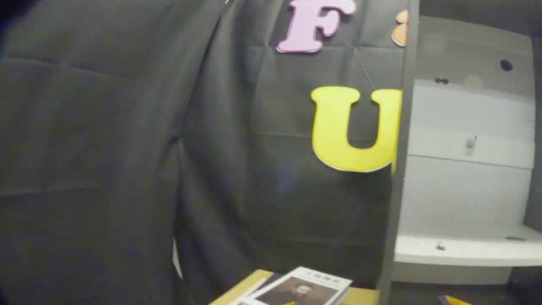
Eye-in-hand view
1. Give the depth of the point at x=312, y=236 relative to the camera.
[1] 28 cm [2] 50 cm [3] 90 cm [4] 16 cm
[3]
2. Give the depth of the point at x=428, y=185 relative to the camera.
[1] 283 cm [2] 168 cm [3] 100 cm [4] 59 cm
[4]
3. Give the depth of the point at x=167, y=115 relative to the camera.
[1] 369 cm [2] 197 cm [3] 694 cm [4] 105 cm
[4]
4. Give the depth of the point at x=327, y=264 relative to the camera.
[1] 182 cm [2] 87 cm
[2]
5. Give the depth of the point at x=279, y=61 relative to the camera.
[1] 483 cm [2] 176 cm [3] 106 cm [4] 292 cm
[3]
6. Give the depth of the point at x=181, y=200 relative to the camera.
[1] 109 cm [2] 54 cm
[1]
